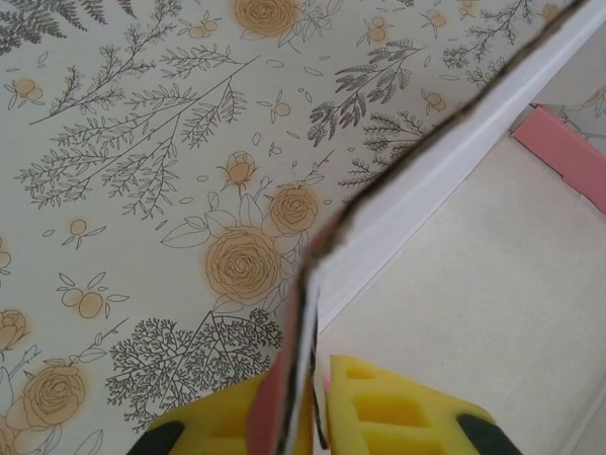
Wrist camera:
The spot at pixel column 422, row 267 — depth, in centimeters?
21.9 cm
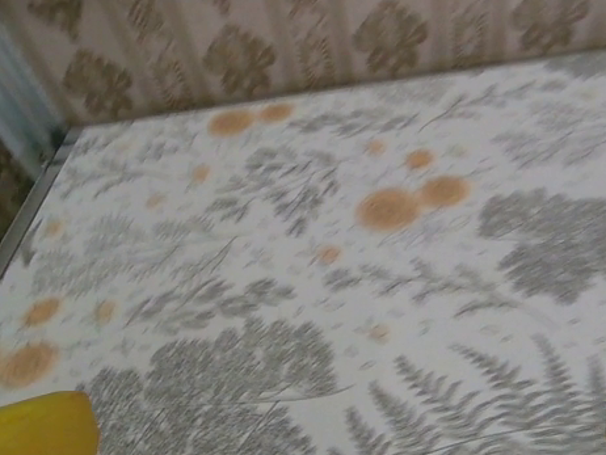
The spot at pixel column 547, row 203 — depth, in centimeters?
31.8 cm
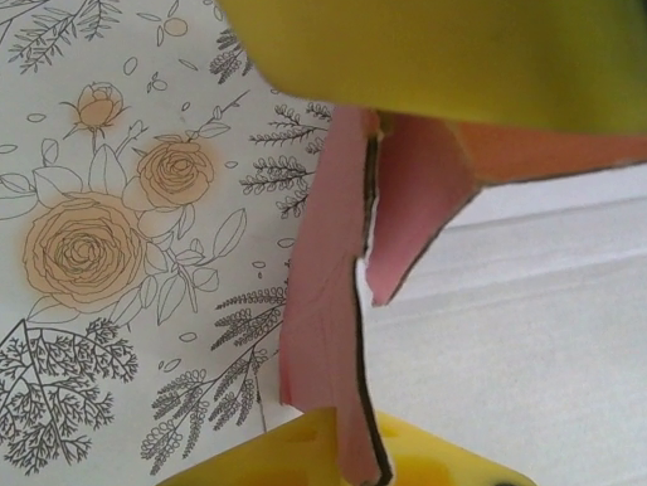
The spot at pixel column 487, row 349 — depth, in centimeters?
17.9 cm
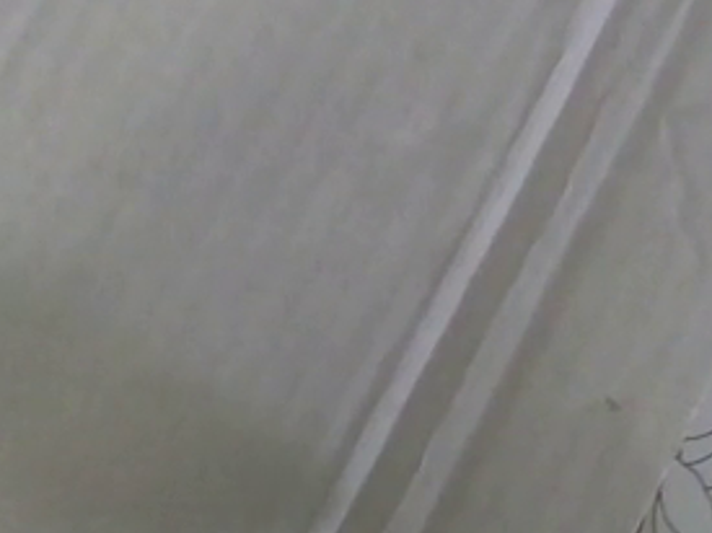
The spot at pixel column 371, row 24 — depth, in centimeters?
11.1 cm
